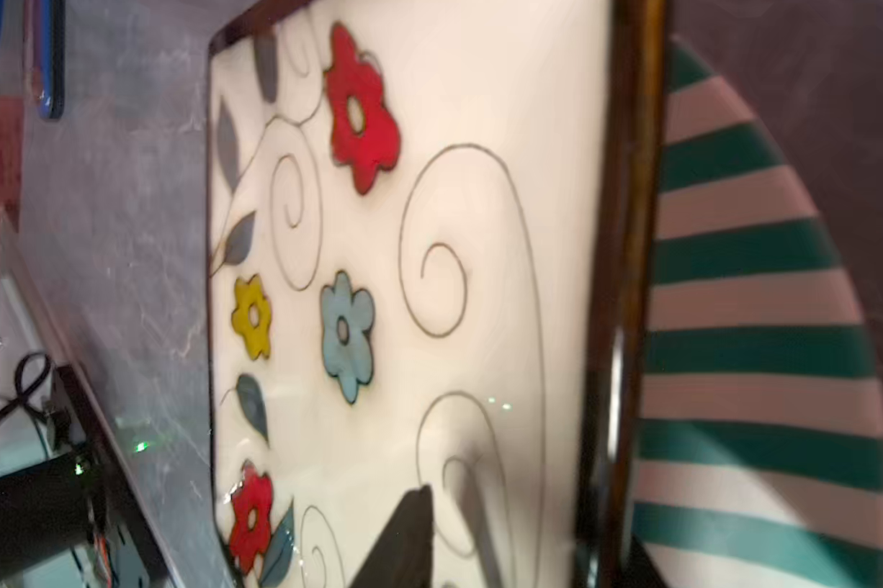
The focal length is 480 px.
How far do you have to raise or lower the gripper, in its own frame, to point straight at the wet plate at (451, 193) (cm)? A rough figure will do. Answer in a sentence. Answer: The vertical component of the wet plate at (451, 193)'s offset from the gripper axis, in the wrist image, is 5 cm up.
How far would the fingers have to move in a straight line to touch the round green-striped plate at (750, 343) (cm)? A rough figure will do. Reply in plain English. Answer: Straight-line range from the fingertips to the round green-striped plate at (750, 343): 6 cm.
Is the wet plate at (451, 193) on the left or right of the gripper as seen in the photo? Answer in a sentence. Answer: Relative to my fingers, the wet plate at (451, 193) is on my left.
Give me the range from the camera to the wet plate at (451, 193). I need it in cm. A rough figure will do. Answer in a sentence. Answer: Measured from the camera, the wet plate at (451, 193) is 11 cm away.
